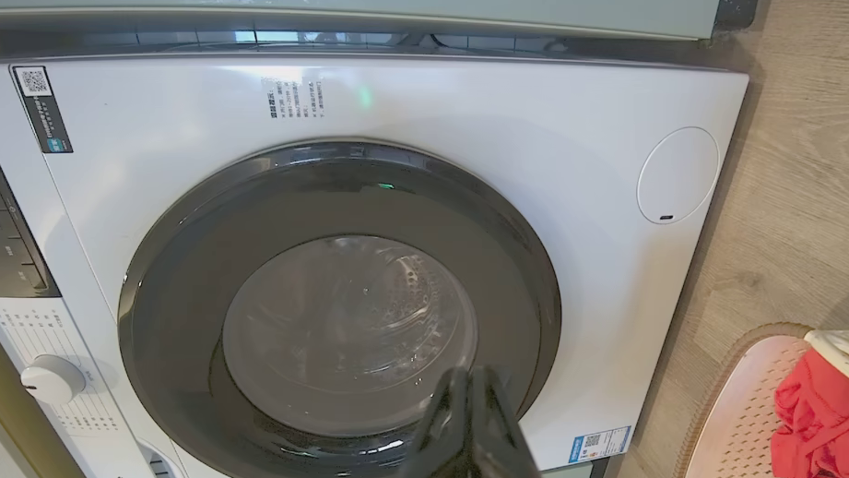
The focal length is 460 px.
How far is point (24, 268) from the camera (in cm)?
44.0
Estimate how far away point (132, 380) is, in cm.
49.3
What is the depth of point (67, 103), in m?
0.376
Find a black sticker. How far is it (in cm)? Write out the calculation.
Location: (42, 109)
Edges: (27, 67), (56, 153)
Apparent size = sqrt((56 - 27)^2 + (153 - 67)^2) = 91 px
True size ≈ 7.1 cm
Depth = focal length * true size / apparent size = 460 * 7.1 / 91 = 35.9 cm
